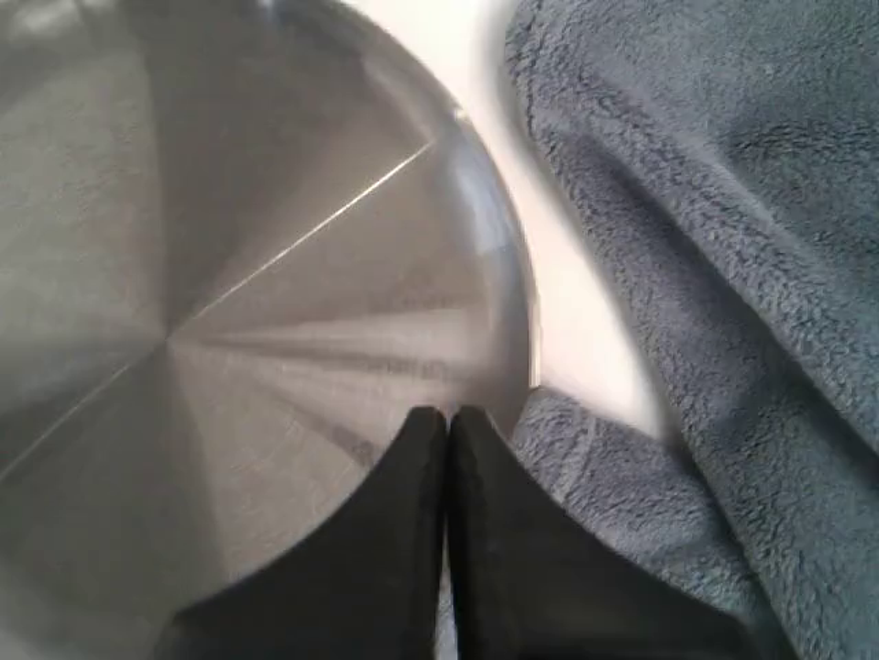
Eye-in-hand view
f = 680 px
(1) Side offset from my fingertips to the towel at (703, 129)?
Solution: Taken left-right from the claw, the towel is located 7.4 centimeters to the right.
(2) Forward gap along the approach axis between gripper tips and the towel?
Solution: The approach-axis offset between the TCP and the towel is 9.5 centimeters.
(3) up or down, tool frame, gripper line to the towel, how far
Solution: The TCP, moving up or down in the tool frame to center on the towel, needs to go 5.2 centimeters up.
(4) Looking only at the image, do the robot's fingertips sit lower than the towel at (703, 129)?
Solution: Yes.
